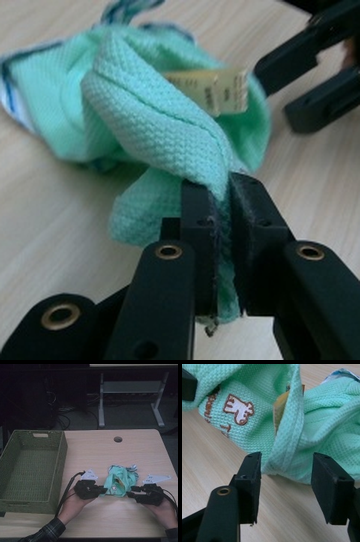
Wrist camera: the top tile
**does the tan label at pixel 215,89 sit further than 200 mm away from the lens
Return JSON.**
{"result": false}

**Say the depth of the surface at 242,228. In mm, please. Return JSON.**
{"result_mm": 84}

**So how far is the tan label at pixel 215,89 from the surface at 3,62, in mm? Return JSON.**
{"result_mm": 151}

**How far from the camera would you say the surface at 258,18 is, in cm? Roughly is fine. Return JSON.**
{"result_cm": 34}

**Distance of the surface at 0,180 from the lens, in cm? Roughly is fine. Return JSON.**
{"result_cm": 18}

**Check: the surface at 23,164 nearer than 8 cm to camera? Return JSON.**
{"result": false}

